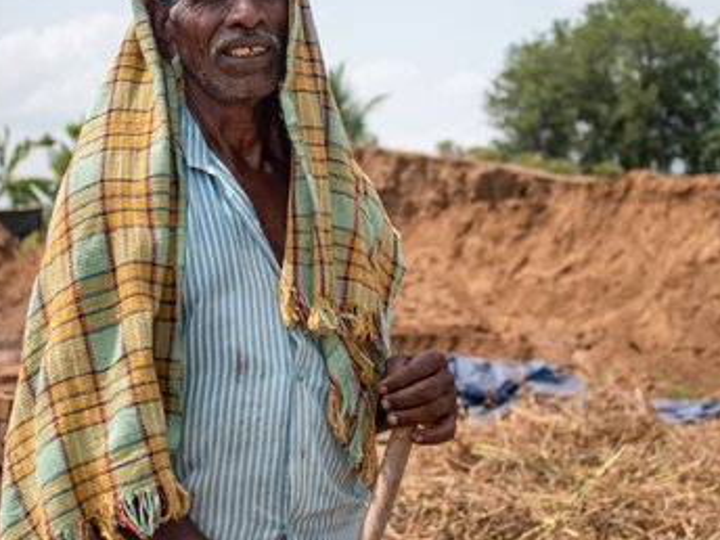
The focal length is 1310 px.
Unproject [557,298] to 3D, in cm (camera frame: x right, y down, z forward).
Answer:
(223, 31, 1471)

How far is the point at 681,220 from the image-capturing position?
14365 millimetres

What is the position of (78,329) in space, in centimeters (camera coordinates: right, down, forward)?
(-32, 7, 151)

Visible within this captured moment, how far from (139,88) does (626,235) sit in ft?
45.2

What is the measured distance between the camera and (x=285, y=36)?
5.57 ft

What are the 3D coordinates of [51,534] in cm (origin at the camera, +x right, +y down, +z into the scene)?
(-35, 30, 151)

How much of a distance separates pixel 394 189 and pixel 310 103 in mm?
16045

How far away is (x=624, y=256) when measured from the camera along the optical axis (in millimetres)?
14678

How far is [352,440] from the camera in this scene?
166 cm

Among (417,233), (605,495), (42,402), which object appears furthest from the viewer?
(417,233)

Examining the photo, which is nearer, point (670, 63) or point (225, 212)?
point (225, 212)

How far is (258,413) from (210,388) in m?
0.06

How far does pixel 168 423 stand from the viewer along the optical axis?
155 cm

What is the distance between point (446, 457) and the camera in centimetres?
582

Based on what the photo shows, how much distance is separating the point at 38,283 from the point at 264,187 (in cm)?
33

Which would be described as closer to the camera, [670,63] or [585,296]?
[585,296]

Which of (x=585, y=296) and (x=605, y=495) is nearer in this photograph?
(x=605, y=495)

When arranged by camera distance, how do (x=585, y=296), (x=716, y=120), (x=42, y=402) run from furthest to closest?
(x=716, y=120) → (x=585, y=296) → (x=42, y=402)

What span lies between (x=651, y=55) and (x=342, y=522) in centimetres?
3539

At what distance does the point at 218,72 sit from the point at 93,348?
15.4 inches

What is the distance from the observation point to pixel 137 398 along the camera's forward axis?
147 cm

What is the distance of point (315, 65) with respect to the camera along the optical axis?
5.63 ft

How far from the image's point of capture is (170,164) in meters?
1.59
